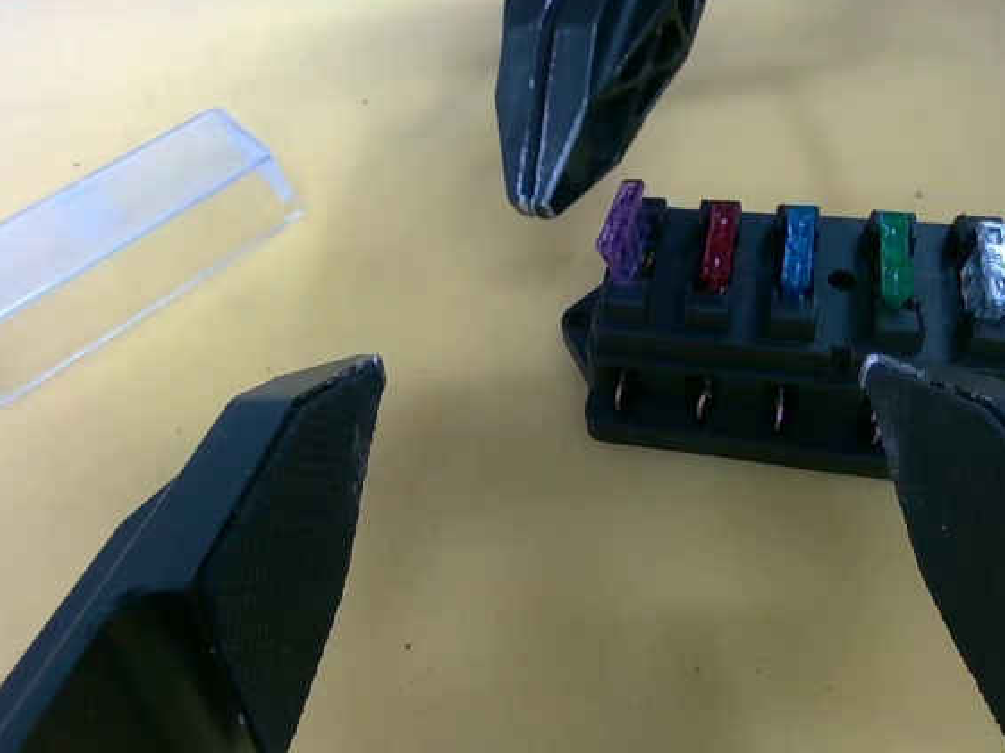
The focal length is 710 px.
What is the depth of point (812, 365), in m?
0.125
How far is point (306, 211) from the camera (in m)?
0.199
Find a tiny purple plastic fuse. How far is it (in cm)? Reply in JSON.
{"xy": [621, 242], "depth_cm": 12.8}
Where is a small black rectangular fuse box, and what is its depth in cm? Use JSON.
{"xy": [737, 367], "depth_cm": 12.9}
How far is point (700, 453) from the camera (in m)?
0.142
